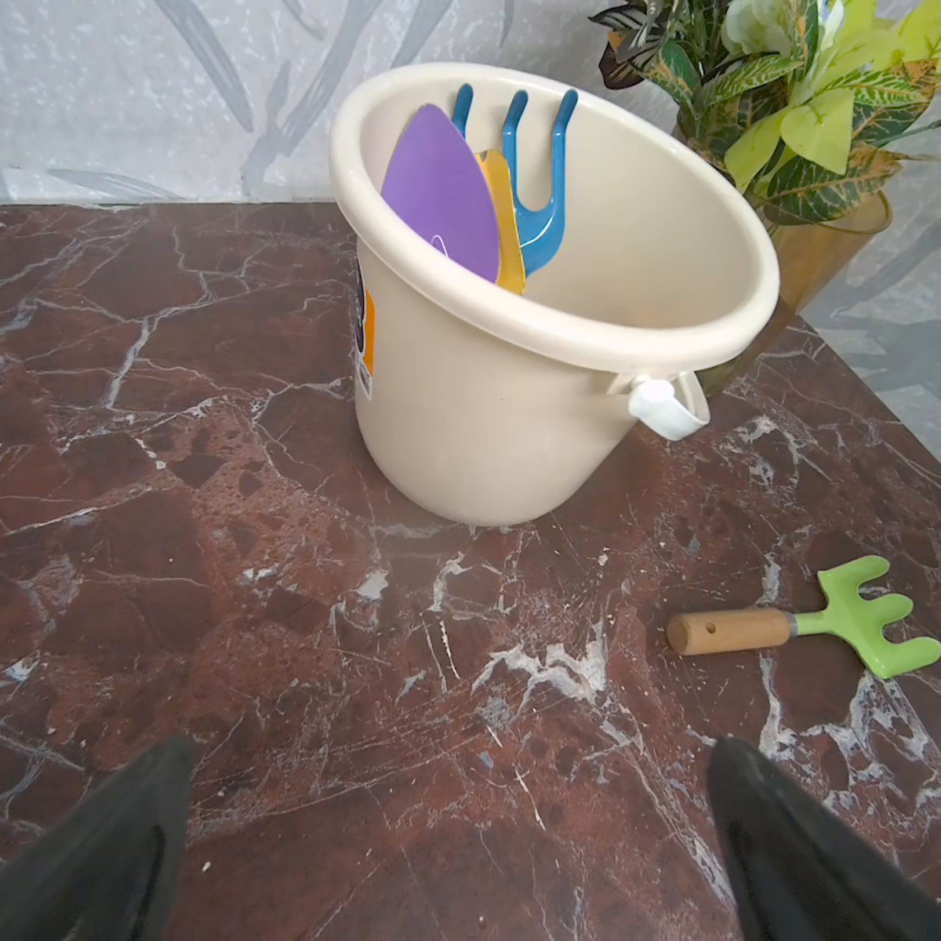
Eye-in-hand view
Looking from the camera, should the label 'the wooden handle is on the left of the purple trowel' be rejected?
yes
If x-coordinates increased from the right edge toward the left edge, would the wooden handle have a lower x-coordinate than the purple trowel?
yes
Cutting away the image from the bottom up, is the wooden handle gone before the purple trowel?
yes
